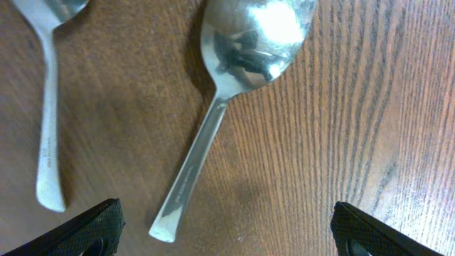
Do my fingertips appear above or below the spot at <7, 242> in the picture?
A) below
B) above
B)
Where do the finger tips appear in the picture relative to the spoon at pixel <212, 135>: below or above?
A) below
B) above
A)
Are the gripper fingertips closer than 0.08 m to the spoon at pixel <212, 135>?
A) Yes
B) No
A)
